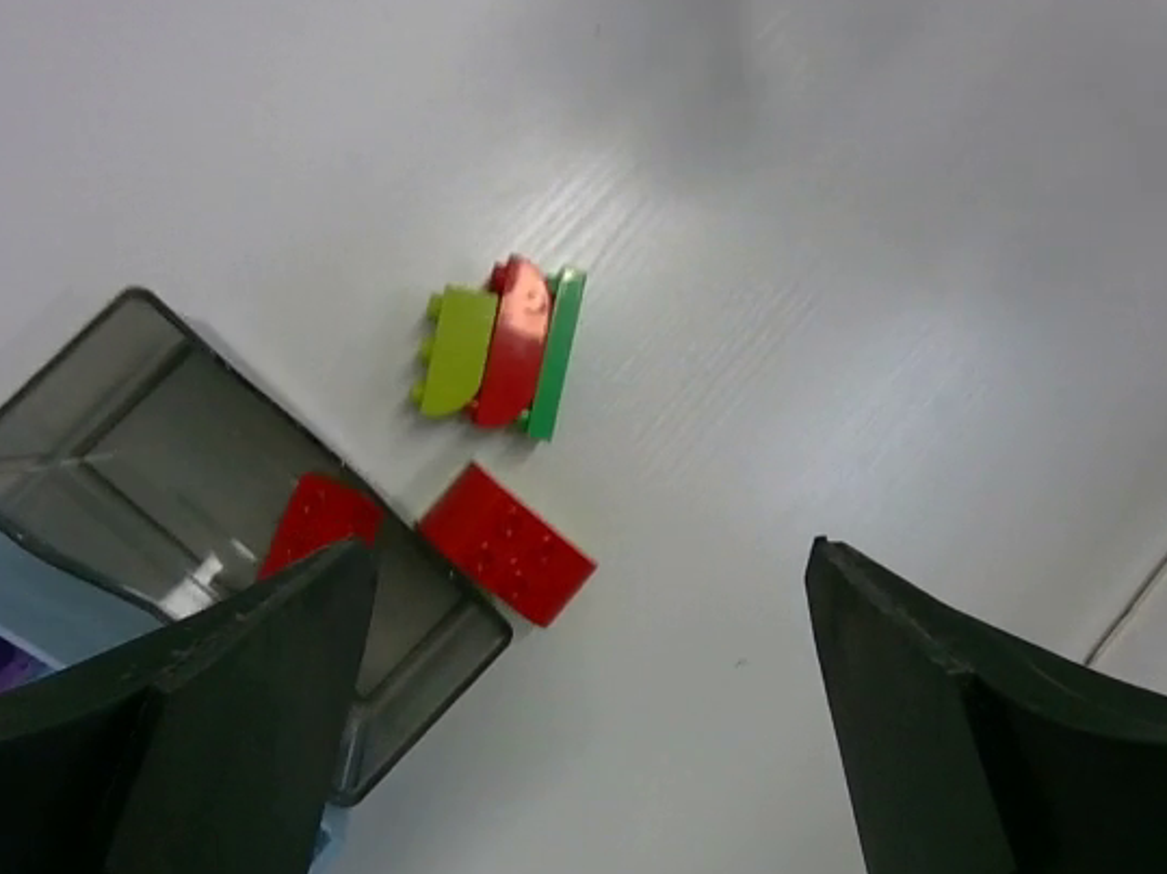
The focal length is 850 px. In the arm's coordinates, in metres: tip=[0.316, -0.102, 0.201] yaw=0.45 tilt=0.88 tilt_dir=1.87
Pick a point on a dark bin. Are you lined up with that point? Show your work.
Dark bin: at (130, 444)
Where the gripper would land, going straight down: (528, 507)
Offset right in the image ≈ -0.143 m
Offset up in the image ≈ 0.025 m
Image right, in the arm's axes = (cos(yaw), sin(yaw)) = (cos(0.45), sin(0.45)) = (0.900, 0.435)
Image up, in the arm's axes = (-sin(yaw), cos(yaw)) = (-0.435, 0.900)
Move = offset right · image right + offset up · image up = -0.143 · (0.900, 0.435) + 0.025 · (-0.435, 0.900) = (-0.140, -0.040) m
Target = tip + move = (0.316, -0.102) + (-0.140, -0.040) = (0.176, -0.142) m
Length of the move = √((-0.140)² + (-0.040)²) = 0.146 m
Lined up (within 0.02 m)? 0.146 ≥ 0.02, so no
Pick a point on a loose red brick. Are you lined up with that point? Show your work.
Loose red brick: at (509, 546)
Where the gripper would land, going straight down: (528, 507)
Offset right in the image ≈ -0.007 m
Offset up in the image ≈ -0.014 m
Image right, in the arm's axes = (cos(yaw), sin(yaw)) = (cos(0.45), sin(0.45)) = (0.900, 0.435)
Image up, in the arm's axes = (-sin(yaw), cos(yaw)) = (-0.435, 0.900)
Move = offset right · image right + offset up · image up = -0.007 · (0.900, 0.435) + (-0.014) · (-0.435, 0.900) = (0.000, -0.016) m
Target = tip + move = (0.316, -0.102) + (0.000, -0.016) = (0.316, -0.118) m
Length of the move = √(0.000² + (-0.016)²) = 0.016 m
Lined up (within 0.02 m)? 0.016 < 0.02, so yes
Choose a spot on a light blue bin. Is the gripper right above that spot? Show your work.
Light blue bin: at (1, 580)
Where the gripper would land, going straight down: (528, 507)
Offset right in the image ≈ -0.167 m
Offset up in the image ≈ -0.018 m
Image right, in the arm's axes = (cos(yaw), sin(yaw)) = (cos(0.45), sin(0.45)) = (0.900, 0.435)
Image up, in the arm's axes = (-sin(yaw), cos(yaw)) = (-0.435, 0.900)
Move = offset right · image right + offset up · image up = -0.167 · (0.900, 0.435) + (-0.018) · (-0.435, 0.900) = (-0.142, -0.089) m
Target = tip + move = (0.316, -0.102) + (-0.142, -0.089) = (0.174, -0.191) m
Length of the move = √((-0.142)² + (-0.089)²) = 0.168 m
Lined up (within 0.02 m)? 0.168 ≥ 0.02, so no
